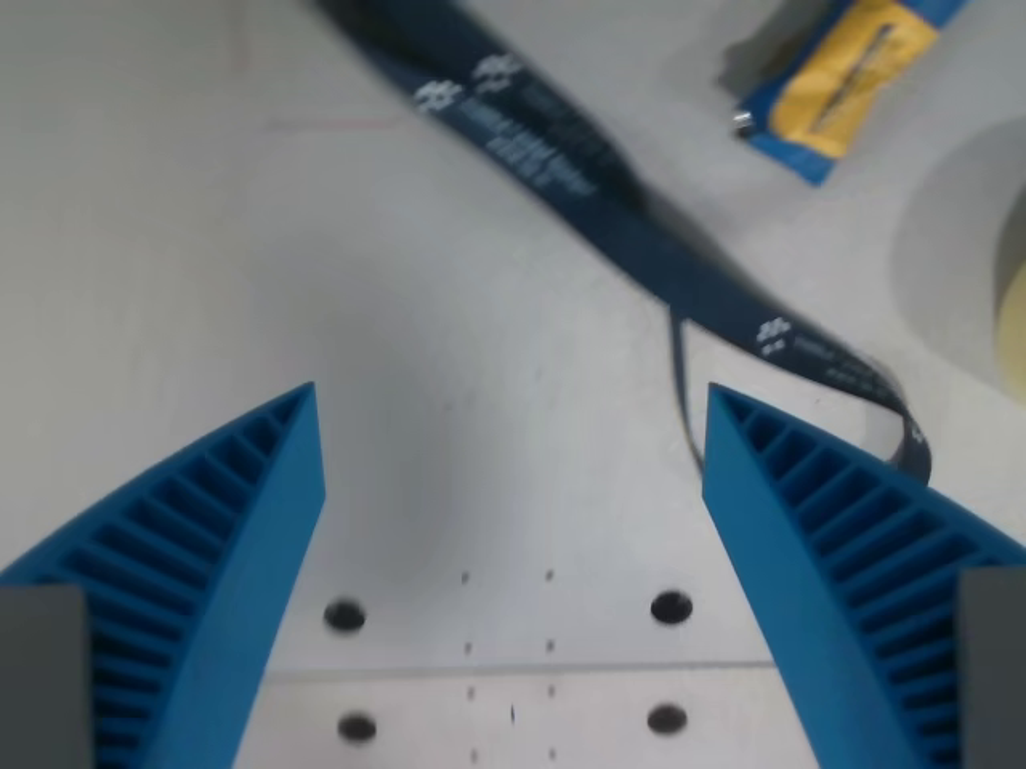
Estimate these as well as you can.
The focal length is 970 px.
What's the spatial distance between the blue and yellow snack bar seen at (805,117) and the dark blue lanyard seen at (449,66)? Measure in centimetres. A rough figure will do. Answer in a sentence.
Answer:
The distance from the blue and yellow snack bar seen at (805,117) to the dark blue lanyard seen at (449,66) is 12 centimeters.
